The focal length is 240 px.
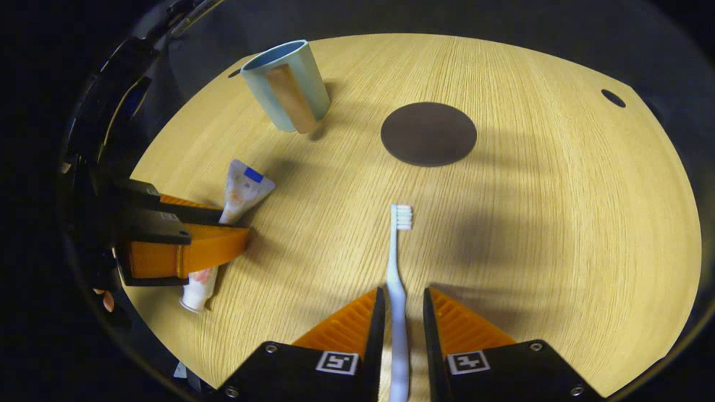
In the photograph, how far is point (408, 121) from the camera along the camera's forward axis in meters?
0.193

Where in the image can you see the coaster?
[428,133]

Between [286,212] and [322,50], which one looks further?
[322,50]

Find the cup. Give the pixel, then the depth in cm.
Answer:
(286, 85), 14.5 cm

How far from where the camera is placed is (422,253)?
136 millimetres

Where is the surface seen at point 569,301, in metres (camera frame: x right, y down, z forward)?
(0.133, 0.078, 0.090)

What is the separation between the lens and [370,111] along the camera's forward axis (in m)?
0.213

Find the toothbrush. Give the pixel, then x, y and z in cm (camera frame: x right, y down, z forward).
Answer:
(397, 292), at (2.2, 6.2, 12.7)

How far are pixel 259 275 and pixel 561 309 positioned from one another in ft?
0.696

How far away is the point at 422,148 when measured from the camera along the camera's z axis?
173mm

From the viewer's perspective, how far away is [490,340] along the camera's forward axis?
71 mm

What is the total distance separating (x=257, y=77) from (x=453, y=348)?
233 millimetres

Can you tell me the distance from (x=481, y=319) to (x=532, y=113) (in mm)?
222

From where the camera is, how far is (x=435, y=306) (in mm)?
107

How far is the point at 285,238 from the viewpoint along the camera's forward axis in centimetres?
16.4

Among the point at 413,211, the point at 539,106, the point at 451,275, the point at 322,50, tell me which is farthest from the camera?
the point at 322,50

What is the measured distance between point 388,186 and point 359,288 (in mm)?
82

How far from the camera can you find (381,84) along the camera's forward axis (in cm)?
23.8

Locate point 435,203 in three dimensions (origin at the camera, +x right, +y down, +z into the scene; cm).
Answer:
(5.2, 0.2, 15.0)

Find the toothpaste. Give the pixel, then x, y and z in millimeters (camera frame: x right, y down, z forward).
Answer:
(242,182), at (-92, -16, 168)
